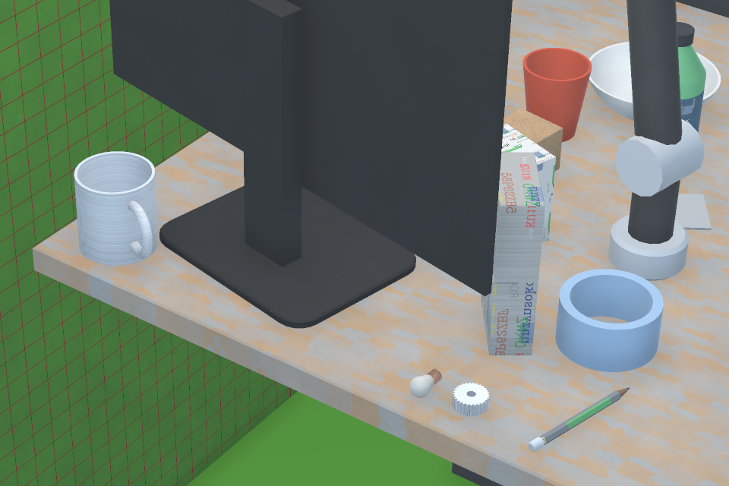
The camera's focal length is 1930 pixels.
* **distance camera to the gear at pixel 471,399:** 1.70 m
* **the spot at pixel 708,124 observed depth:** 2.13 m
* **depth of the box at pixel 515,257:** 1.71 m
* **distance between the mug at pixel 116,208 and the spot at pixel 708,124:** 0.68 m
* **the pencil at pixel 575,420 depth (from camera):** 1.68 m
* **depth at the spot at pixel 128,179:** 1.91 m
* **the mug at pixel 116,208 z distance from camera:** 1.84 m
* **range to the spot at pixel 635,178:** 1.83 m
